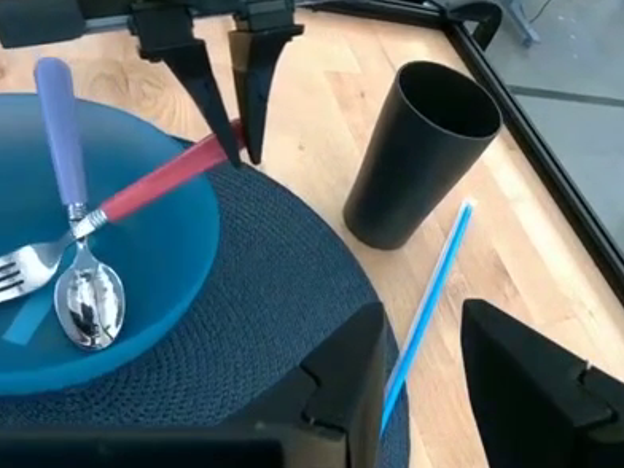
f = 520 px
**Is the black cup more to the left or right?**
Right

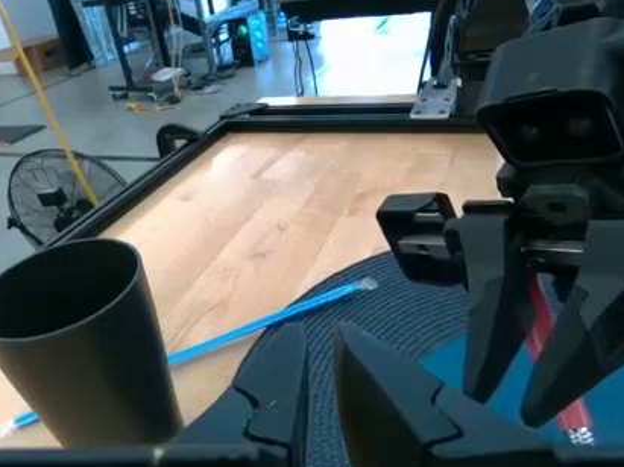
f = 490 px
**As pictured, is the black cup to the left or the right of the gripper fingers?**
Left

